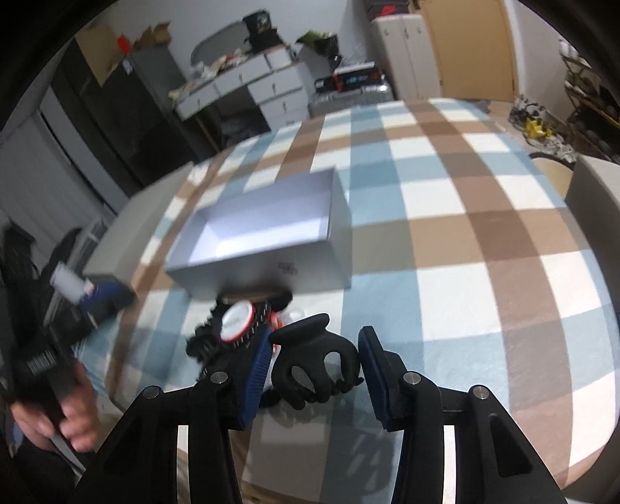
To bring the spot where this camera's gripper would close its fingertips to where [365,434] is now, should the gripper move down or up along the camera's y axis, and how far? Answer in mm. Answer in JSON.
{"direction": "down", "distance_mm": 74}

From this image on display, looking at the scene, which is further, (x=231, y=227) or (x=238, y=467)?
(x=231, y=227)

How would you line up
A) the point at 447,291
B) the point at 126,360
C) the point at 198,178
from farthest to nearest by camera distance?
the point at 198,178 → the point at 126,360 → the point at 447,291

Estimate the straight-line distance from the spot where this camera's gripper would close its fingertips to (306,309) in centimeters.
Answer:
7.9

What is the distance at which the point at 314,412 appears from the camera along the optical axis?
15.2 centimetres

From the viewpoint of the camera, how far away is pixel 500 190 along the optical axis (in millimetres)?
204

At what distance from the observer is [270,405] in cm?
15.8

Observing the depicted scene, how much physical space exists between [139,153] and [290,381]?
2.47 metres

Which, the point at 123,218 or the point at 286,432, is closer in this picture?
the point at 286,432

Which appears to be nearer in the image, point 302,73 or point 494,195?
point 494,195

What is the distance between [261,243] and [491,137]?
1.284 feet

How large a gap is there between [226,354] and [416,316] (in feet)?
0.52

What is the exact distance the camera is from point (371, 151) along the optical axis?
32.9cm

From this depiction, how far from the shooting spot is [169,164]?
66.13 inches

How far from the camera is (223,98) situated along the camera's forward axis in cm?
155.2

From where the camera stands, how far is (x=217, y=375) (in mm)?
75

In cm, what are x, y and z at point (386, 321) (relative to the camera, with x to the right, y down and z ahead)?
(5.3, 4.0, 17.6)

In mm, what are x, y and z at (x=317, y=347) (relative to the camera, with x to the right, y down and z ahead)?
(0, 41, 120)

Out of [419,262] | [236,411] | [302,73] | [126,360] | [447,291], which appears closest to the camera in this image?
[236,411]

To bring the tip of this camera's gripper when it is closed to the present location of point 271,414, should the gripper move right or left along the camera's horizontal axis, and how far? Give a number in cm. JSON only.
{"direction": "left", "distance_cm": 3.7}

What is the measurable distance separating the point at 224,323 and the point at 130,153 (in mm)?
2475

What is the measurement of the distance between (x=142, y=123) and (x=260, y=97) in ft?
3.57

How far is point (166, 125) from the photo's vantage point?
52.67 inches

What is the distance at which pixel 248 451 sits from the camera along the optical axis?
0.14m

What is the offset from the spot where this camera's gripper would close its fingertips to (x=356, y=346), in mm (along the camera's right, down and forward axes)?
(29, 22, 44)

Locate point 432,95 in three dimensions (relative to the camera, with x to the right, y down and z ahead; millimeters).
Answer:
(691, -1043, 1030)

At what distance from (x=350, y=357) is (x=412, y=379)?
4.7 centimetres
